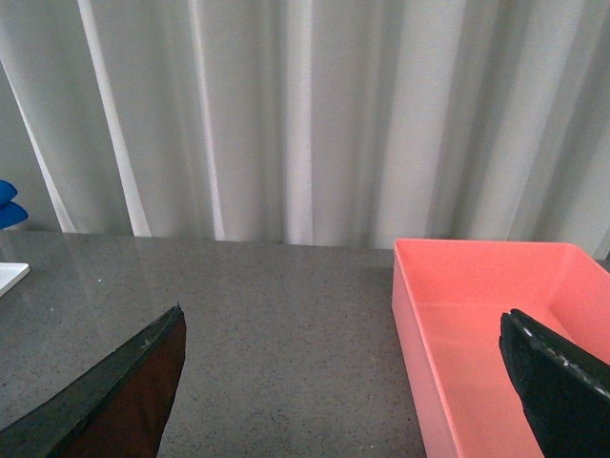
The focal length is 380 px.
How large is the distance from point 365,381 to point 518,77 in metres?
0.46

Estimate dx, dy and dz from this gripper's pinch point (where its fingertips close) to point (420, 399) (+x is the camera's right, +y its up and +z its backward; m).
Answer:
(0.104, -0.137, -0.264)

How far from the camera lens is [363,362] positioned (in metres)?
0.45

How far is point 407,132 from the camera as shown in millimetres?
583

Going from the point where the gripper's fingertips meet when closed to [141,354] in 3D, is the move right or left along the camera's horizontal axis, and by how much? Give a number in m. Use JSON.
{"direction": "left", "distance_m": 0.042}

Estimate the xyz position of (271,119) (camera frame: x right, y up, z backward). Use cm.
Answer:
(-5.6, 18.6, -62.1)

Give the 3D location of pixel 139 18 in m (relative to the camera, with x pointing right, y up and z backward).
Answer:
(-0.241, 0.312, -0.546)

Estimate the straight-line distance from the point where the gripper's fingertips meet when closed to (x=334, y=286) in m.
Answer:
0.49

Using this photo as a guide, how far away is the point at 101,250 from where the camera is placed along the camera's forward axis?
27.04 inches

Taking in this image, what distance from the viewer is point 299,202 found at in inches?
25.99

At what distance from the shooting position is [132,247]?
696mm

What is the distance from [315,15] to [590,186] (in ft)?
1.66

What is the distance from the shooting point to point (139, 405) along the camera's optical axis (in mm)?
79

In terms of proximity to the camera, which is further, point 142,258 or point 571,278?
point 142,258

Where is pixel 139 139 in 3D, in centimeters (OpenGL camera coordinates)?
(-27.6, 15.6, -62.8)

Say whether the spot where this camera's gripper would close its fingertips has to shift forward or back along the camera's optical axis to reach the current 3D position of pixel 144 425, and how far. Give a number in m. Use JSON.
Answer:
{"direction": "back", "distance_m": 0.019}

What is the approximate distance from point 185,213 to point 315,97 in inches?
13.35

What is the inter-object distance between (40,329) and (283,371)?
0.34 m

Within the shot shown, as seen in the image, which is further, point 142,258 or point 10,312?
point 142,258

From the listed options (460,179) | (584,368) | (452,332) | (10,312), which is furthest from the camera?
(460,179)

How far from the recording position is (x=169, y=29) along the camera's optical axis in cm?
56.0

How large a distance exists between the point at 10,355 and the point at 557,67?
0.80m

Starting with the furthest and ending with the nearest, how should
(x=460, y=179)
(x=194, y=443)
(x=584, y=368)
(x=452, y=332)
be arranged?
(x=460, y=179) > (x=452, y=332) > (x=194, y=443) > (x=584, y=368)

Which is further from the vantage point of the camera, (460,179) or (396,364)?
(460,179)

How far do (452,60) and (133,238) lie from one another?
2.038 feet

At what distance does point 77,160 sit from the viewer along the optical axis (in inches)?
26.46

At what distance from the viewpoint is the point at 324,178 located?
634mm
